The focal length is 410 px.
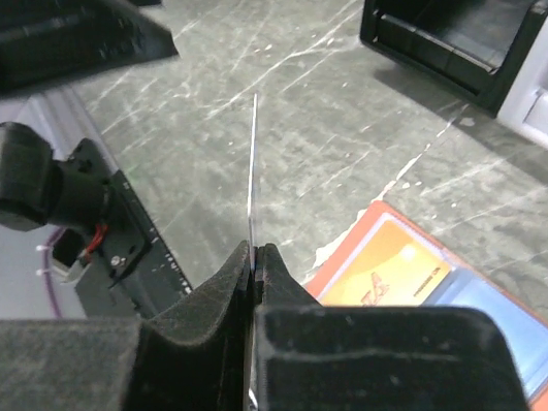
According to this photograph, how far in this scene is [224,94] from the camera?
41.3 cm

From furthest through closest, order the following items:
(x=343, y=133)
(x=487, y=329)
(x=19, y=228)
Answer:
(x=19, y=228)
(x=343, y=133)
(x=487, y=329)

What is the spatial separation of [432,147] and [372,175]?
0.157ft

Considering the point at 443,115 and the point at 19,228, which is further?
the point at 19,228

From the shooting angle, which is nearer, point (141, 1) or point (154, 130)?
point (141, 1)

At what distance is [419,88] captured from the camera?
1.007 ft

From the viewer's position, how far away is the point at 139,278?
0.412 meters

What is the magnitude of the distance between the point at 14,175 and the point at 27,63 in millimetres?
225

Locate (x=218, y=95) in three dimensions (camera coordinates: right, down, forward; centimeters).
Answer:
(-5.8, -11.3, 41.8)

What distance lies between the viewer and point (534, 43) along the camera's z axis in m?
0.209

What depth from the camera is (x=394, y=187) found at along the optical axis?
0.981 ft

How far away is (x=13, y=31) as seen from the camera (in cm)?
15.3

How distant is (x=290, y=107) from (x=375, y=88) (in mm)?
78

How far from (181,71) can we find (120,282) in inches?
9.48

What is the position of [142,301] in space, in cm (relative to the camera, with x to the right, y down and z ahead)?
(-12.9, 9.4, 40.1)

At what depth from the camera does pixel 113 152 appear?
1.607 ft

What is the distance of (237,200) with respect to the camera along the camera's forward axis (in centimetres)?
37.2

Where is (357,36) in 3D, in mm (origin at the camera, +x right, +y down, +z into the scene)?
(72, -145, 347)

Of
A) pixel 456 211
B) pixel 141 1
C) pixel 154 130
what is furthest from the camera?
pixel 154 130

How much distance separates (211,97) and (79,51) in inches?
10.29

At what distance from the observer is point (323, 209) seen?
32.5 centimetres

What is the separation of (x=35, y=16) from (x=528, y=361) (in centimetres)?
29.2

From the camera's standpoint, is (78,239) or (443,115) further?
(78,239)
